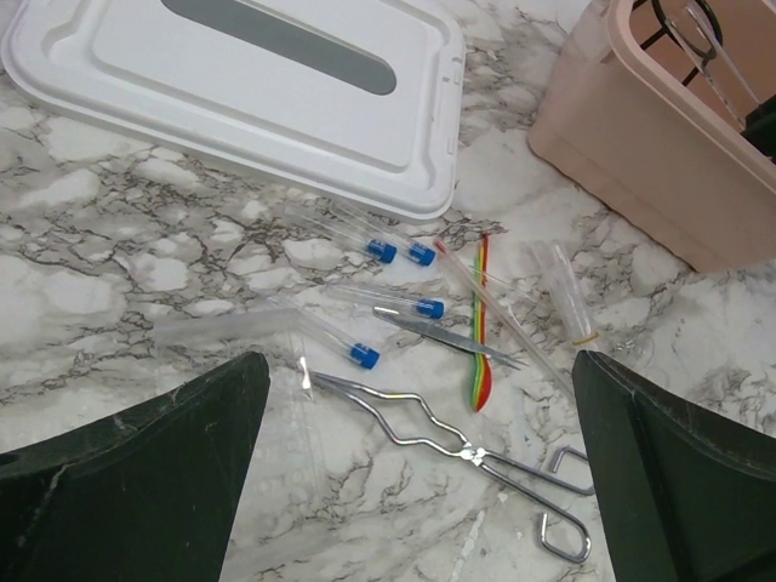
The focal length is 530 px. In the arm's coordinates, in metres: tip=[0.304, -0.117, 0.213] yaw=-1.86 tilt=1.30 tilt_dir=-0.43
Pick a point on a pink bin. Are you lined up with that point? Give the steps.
Pink bin: pixel (634, 132)
Where the gripper would land if lowered vertically: (287, 442)
Gap right in the picture ≈ 0.212 m
Gap up in the picture ≈ 0.229 m
Picture right, in the arm's axes = (cos(yaw), sin(yaw)) = (cos(-1.86), sin(-1.86)) = (-0.285, -0.958)
Picture up, in the arm's axes = (-sin(yaw), cos(yaw)) = (0.958, -0.285)
Move = gap right * picture right + gap up * picture up = 0.212 * (-0.285, -0.958) + 0.229 * (0.958, -0.285) = (0.159, -0.268) m
New position = tip + move = (0.304, -0.117) + (0.159, -0.268) = (0.463, -0.385) m
Length of the move = sqrt(0.159^2 + (-0.268)^2) = 0.312 m
Lined up (within 0.02 m)? 0.312 >= 0.02, so no
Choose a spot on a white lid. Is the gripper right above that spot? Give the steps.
White lid: pixel (298, 87)
Where the gripper would land if lowered vertically: (287, 442)
Gap right in the picture ≈ -0.024 m (measured parallel to the ground, though from here the point appears right of the landing spot)
Gap up in the picture ≈ 0.242 m
Picture right, in the arm's axes = (cos(yaw), sin(yaw)) = (cos(-1.86), sin(-1.86)) = (-0.285, -0.958)
Picture up, in the arm's axes = (-sin(yaw), cos(yaw)) = (0.958, -0.285)
Move = gap right * picture right + gap up * picture up = -0.024 * (-0.285, -0.958) + 0.242 * (0.958, -0.285) = (0.239, -0.046) m
New position = tip + move = (0.304, -0.117) + (0.239, -0.046) = (0.543, -0.163) m
Length of the move = sqrt(0.239^2 + (-0.046)^2) = 0.243 m
Lined up (within 0.02 m)? 0.243 >= 0.02, so no
